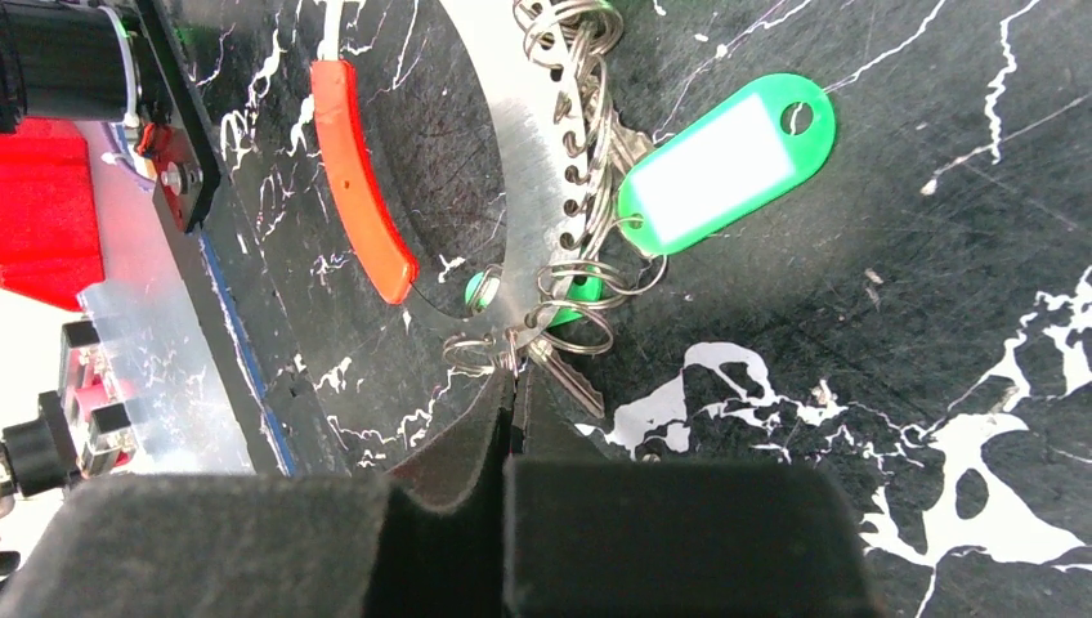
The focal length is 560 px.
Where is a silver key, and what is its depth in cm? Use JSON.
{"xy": [540, 348], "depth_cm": 15.5}
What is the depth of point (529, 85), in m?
0.14
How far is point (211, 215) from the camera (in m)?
0.33
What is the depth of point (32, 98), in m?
0.29
